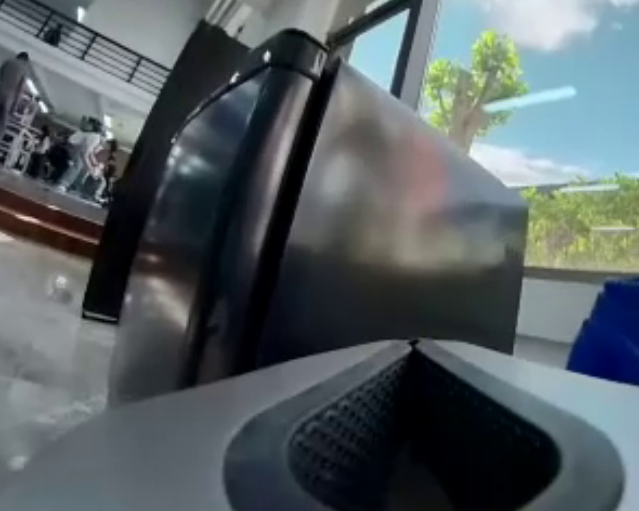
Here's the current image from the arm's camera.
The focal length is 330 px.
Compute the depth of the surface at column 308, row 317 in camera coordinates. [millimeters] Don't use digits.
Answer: two hundred fifteen millimetres
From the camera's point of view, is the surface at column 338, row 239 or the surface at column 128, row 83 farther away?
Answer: the surface at column 128, row 83
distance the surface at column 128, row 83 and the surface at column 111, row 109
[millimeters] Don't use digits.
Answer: nine hundred thirty-four millimetres
